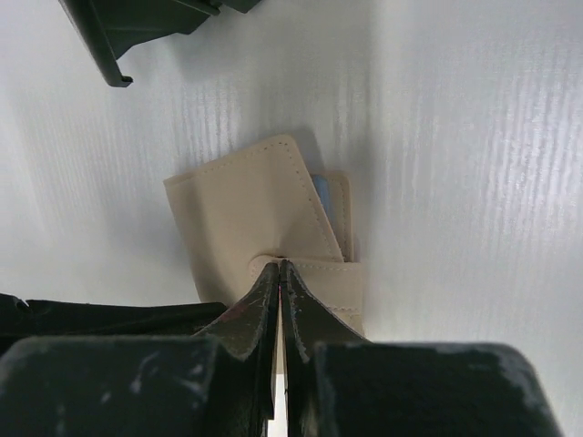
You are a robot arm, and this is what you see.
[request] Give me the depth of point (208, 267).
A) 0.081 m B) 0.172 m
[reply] B)
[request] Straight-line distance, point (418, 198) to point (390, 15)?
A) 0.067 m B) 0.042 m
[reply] A)
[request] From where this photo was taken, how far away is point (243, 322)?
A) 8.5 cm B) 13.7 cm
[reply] A)
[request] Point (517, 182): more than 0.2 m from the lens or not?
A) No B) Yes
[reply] A)
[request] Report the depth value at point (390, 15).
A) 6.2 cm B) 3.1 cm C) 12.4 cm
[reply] C)
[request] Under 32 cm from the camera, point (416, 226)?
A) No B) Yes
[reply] B)
